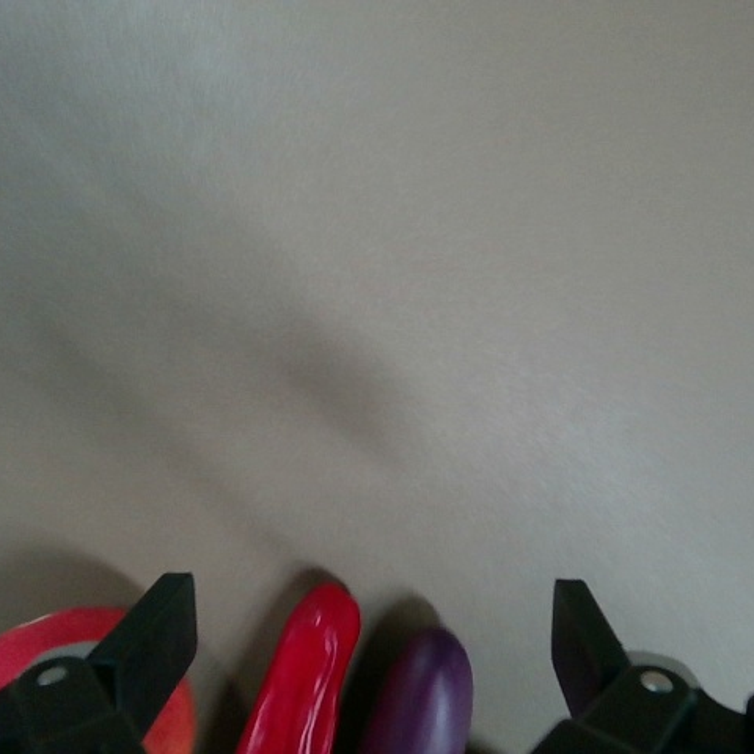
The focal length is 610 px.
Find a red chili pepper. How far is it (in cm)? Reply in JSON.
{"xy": [294, 715], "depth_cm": 20.2}
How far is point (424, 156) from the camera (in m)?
0.219
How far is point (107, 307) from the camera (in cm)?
21.2
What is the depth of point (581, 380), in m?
0.241
